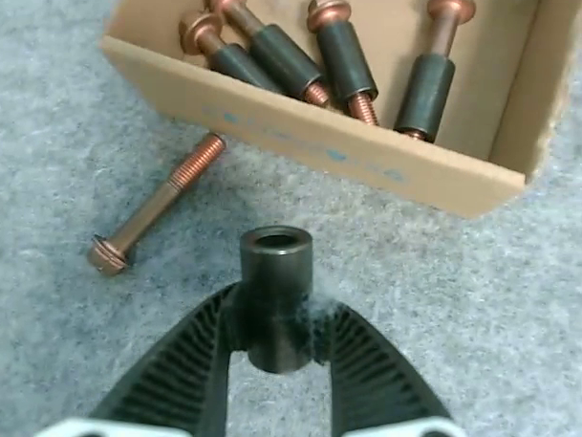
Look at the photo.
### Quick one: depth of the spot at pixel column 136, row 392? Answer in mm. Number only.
81

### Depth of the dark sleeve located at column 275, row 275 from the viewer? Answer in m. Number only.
0.097

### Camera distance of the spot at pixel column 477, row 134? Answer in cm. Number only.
18.0

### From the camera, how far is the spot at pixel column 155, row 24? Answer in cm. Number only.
17.8

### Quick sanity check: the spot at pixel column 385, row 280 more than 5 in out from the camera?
Yes.

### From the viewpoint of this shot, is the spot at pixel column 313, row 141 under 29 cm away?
Yes.

